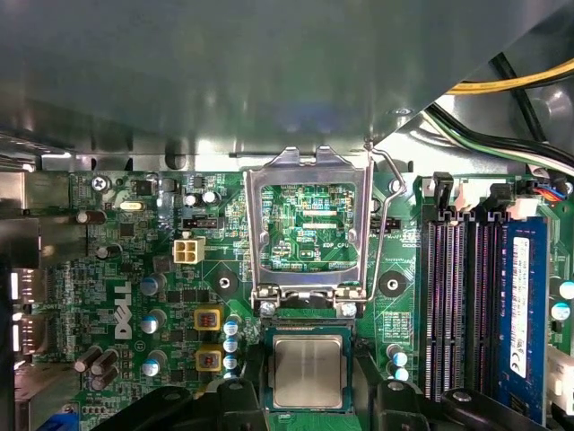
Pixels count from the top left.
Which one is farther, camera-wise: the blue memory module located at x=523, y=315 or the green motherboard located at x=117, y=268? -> green motherboard
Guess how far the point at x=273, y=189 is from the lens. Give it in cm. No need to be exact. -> 16
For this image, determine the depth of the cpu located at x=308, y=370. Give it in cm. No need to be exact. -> 15
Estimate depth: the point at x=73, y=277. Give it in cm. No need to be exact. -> 16
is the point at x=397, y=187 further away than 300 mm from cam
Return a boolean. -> false
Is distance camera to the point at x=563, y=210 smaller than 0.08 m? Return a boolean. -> false
